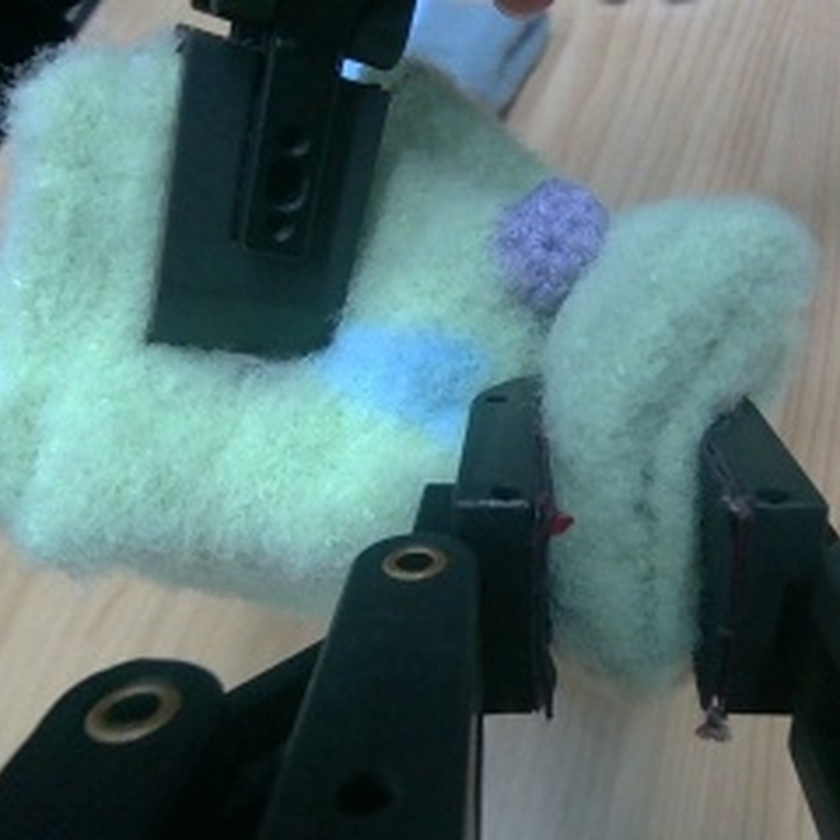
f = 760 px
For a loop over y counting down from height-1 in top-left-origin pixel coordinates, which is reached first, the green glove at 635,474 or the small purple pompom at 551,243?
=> The green glove
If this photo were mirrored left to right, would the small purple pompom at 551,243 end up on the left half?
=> Yes
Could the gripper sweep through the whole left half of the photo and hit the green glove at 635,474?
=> No
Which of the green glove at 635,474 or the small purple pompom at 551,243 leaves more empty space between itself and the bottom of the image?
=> The small purple pompom
